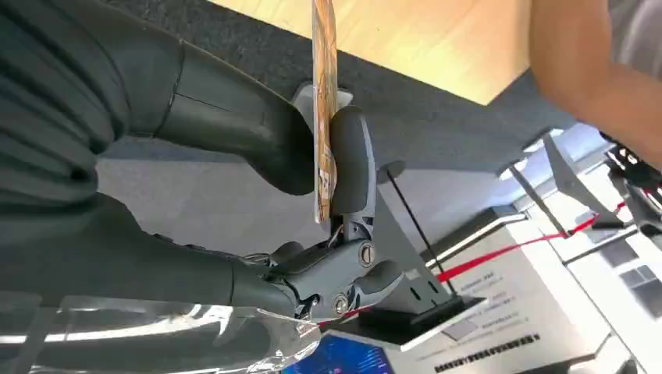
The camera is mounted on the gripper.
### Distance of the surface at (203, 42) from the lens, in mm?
1051

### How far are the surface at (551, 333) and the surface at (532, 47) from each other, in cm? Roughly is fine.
525

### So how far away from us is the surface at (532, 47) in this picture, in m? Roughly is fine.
0.46

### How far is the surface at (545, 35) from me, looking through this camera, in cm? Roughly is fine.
43

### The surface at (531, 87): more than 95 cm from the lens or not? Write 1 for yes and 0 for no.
1

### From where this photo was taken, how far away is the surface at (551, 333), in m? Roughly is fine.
4.46

